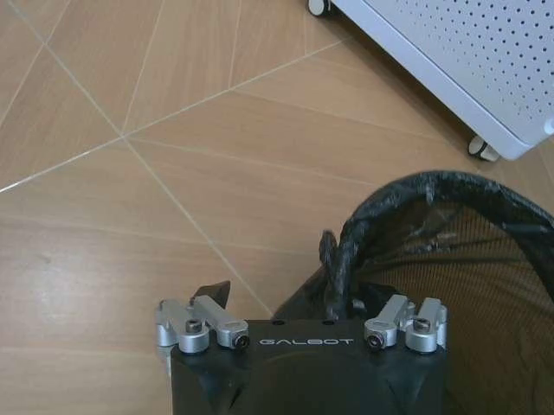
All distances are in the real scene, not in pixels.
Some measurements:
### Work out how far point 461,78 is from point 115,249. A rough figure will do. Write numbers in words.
Sixty-three centimetres

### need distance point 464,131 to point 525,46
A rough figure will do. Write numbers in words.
Twenty-two centimetres

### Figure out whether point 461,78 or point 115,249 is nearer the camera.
Point 115,249

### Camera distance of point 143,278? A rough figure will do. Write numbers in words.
Forty-one centimetres

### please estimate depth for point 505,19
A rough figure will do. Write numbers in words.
Fifty-one centimetres

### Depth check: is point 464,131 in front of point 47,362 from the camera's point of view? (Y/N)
N

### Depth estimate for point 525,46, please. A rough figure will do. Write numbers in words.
Fifty-one centimetres

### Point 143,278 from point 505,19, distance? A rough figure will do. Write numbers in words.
Sixty-four centimetres

